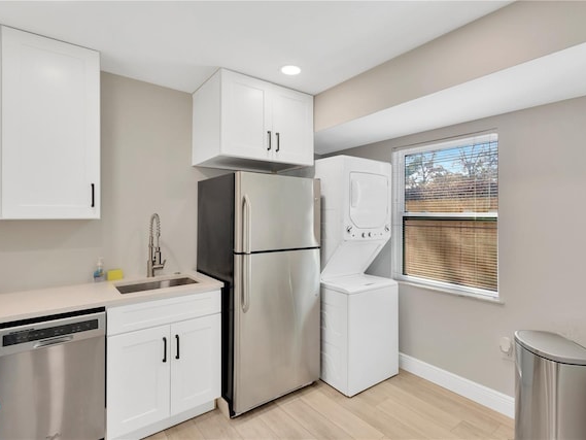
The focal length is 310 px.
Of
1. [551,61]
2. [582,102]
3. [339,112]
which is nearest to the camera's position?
[551,61]

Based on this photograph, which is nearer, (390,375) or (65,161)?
(65,161)

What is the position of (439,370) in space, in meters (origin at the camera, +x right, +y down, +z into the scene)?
(1.26, 1.30, 2.64)

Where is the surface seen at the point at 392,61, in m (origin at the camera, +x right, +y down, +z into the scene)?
(0.69, -1.09, 2.11)

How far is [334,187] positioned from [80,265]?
203cm

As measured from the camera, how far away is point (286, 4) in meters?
1.60

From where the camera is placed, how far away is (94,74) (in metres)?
2.07

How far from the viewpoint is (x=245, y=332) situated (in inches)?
87.9

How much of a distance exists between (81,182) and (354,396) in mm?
2519

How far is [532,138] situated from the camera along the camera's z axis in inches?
83.2

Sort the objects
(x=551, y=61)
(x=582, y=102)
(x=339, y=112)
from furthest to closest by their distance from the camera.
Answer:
(x=339, y=112)
(x=582, y=102)
(x=551, y=61)

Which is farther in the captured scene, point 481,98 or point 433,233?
point 433,233

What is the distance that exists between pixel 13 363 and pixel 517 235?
316cm

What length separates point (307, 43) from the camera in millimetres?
1947

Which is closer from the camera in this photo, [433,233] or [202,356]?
[202,356]

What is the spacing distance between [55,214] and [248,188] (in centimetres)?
120

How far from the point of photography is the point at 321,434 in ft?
6.72

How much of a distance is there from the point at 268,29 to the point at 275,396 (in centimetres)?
251

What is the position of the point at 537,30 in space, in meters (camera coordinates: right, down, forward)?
(1.17, -0.91, 1.45)

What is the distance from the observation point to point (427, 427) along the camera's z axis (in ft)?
6.90

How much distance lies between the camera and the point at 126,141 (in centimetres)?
249

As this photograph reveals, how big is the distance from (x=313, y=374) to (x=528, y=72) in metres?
2.54

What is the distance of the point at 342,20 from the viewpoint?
67.1 inches
